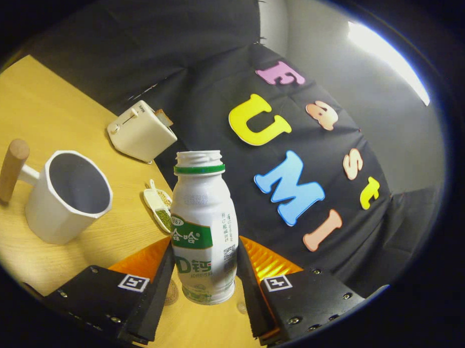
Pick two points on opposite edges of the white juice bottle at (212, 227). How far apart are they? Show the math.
Actual size ≈ 4.8 cm
Endpoints: (171, 229), (237, 226)
Apparent size = sqrt((237 - 171)^2 + (229 - 226)^2) = 66 px
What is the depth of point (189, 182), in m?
0.106
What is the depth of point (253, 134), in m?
0.816
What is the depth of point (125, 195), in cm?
34.5
